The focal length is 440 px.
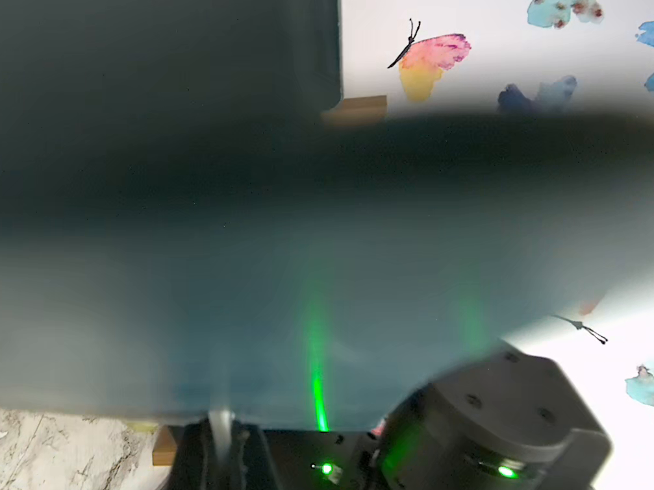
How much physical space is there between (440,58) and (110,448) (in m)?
0.651

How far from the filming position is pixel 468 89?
0.694 m

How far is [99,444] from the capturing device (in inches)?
13.65

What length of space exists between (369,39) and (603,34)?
1.007ft

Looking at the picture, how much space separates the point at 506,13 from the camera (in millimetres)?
705

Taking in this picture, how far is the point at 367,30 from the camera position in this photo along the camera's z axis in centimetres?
70.6

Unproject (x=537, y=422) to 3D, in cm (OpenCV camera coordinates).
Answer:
(6.5, 5.3, 17.3)

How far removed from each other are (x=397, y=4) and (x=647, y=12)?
32.0 centimetres

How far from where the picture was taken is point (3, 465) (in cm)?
23.5

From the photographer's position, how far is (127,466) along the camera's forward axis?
15.60 inches

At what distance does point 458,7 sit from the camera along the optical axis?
708 mm

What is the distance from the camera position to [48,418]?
0.281 m

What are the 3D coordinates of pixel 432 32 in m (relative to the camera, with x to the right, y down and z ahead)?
(0.154, -0.306, 0.705)

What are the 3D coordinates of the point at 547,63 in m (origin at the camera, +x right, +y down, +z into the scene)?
(0.299, -0.245, 0.698)

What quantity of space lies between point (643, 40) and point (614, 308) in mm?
343

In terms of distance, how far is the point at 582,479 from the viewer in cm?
18.4
